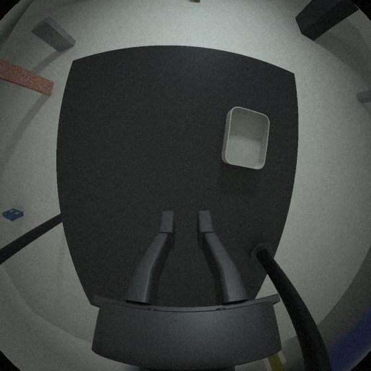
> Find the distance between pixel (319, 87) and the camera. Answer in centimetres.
98.3 cm
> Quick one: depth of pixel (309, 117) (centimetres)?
105.7 cm
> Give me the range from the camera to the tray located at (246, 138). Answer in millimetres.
419 mm
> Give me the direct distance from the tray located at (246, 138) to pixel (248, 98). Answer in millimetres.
133 mm
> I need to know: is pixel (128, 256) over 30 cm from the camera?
yes
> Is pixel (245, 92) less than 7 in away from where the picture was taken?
no
